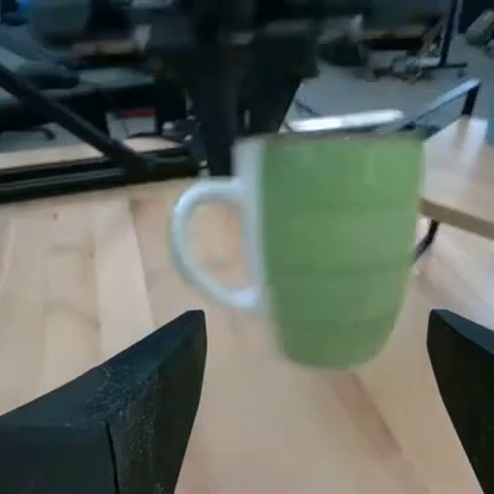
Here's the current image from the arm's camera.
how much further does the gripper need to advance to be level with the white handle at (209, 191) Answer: About 10.2 cm along the axis.
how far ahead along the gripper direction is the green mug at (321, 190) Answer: About 7.3 cm, forward only.
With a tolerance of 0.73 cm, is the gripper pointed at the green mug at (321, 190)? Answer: no
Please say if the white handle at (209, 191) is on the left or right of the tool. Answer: Hmm, left.
